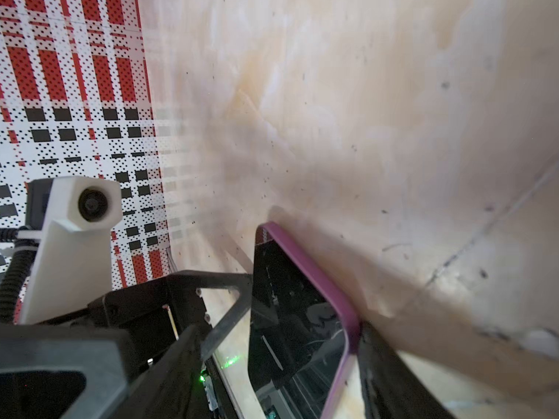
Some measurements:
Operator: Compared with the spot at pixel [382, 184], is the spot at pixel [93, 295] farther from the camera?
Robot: Yes
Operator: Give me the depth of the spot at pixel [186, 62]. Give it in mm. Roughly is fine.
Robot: 219 mm
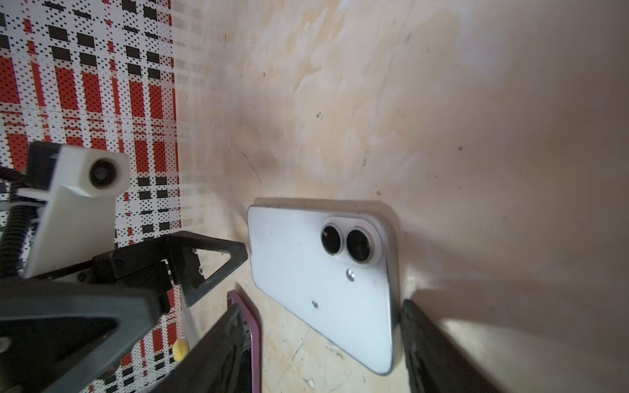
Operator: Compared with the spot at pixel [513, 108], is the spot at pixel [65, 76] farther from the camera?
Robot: Yes
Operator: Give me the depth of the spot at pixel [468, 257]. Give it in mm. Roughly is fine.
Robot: 77 mm
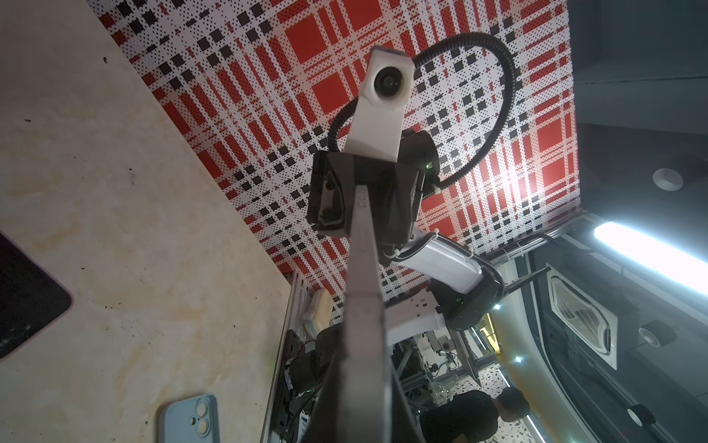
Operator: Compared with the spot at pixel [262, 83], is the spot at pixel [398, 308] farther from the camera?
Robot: No
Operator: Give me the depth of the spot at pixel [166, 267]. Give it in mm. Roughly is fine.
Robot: 366 mm
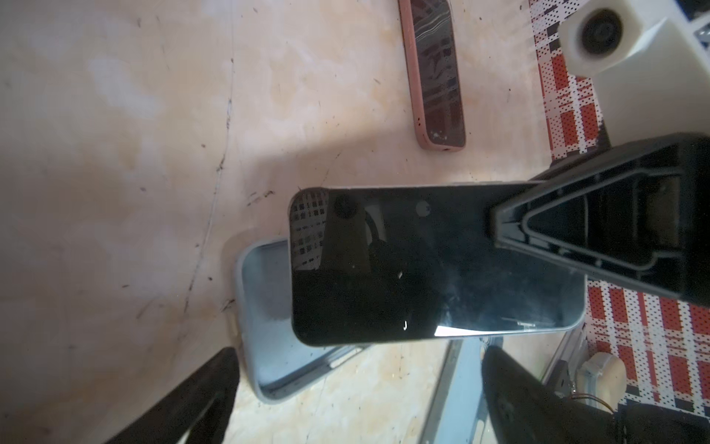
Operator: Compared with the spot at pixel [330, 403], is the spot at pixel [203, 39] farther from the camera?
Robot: No
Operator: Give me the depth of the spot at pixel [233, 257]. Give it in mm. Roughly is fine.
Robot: 121 mm
